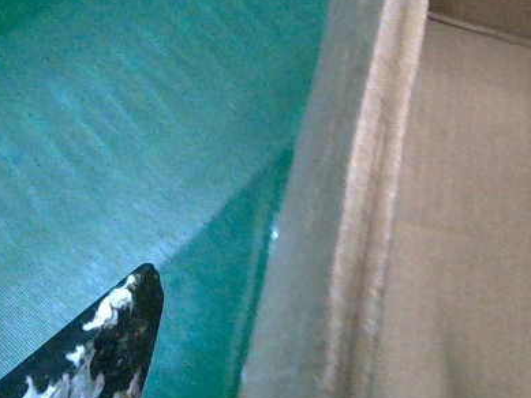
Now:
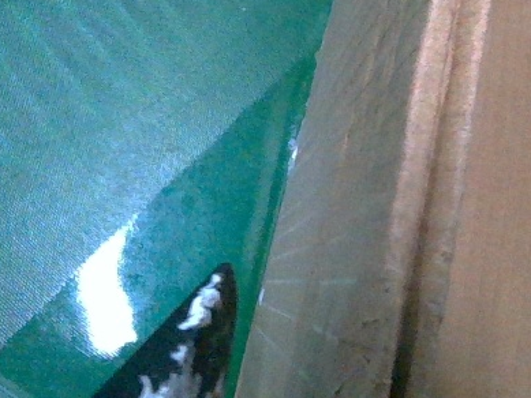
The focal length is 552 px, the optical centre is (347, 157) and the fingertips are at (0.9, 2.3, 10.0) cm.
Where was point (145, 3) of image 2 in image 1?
[142, 102]
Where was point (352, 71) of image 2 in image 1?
[317, 153]
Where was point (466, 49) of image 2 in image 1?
[392, 128]
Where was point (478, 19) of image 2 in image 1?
[401, 104]
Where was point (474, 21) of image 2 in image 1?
[398, 105]
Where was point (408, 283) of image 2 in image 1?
[347, 311]
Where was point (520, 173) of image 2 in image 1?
[493, 249]
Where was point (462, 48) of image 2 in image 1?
[390, 127]
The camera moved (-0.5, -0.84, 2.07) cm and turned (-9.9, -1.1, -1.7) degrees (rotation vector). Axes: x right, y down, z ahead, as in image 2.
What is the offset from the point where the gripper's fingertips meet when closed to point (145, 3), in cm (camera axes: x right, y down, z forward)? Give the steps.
Match in image 1: (142, 102)
Lens distortion: small
With the camera's turn undone = (142, 102) rotated by (9.9, 1.1, 1.7) degrees = (150, -2)
Parallax in x = 150 - 145 = 5 px, too small to triangulate
Depth ≈ 27.8 cm
Right of the camera = (x - centre x) × depth / focal length = (145 - 347) × 27.8 / 552 = -10.2 cm
Down from the camera = (y - centre y) × depth / focal length = (3 - 157) × 27.8 / 552 = -7.8 cm
Offset = (right, down, depth) - fingertips = (-10.2, -7.8, 27.8) - (0.9, 2.3, 10.0) = (-11.1, -10.1, 17.8) cm
Would the fingertips close on that exact spot? no
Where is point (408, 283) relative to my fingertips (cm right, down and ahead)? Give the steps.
Match in image 1: (347, 311)
Lens distortion: small
With the camera's turn undone = (347, 311) rotated by (9.9, 1.1, 1.7) degrees = (354, 212)
Parallax in y = 212 - 283 = -71 px
Pixels from centre = 212 - 157 = 55 px
Depth = (focal length × move down - pixels from centre × move ahead) / parallax = (552 × (-0.84) - 55 × 2.07) / (-71) = (-463.68 - 113.85) / (-71) = -577.53 / (-71) = 8.1 cm
Right of the camera = (x - centre x) × depth / focal length = (408 - 347) × 8.1 / 552 = 0.9 cm
Down from the camera = (y - centre y) × depth / focal length = (283 - 157) × 8.1 / 552 = 1.8 cm
Offset = (right, down, depth) - fingertips = (0.9, 1.8, 8.1) - (0.9, 2.3, 10.0) = (0.0, -0.5, -1.9) cm
Would the fingertips close on that exact spot? maybe
